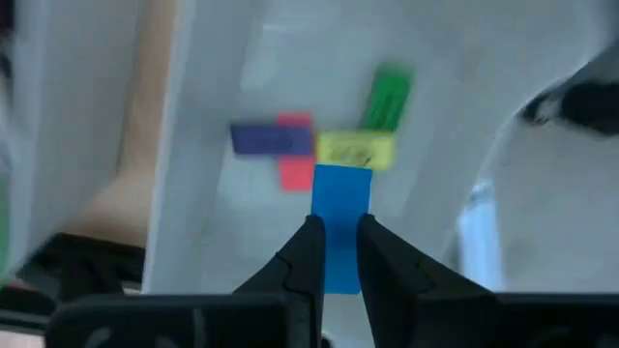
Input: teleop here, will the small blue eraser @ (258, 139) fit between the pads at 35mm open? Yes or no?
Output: Yes.
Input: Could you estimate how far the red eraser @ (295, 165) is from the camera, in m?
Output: The camera is 0.201m from the red eraser @ (295, 165).
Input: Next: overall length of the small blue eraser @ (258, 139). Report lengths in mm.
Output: That's around 49mm.
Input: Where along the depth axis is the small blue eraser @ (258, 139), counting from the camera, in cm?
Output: Its depth is about 19.2cm.
